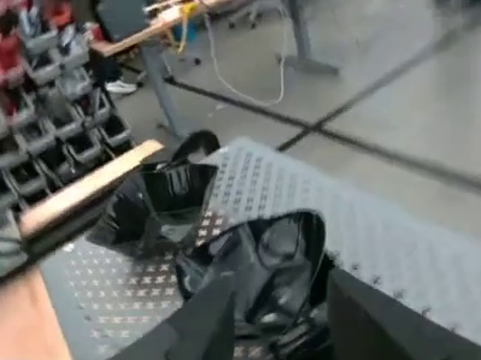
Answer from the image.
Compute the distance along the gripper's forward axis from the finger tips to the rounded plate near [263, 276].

Around 10.9 centimetres to go.

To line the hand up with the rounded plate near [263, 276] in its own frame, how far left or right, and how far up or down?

Move 0.3 centimetres to the right and 5.7 centimetres down.

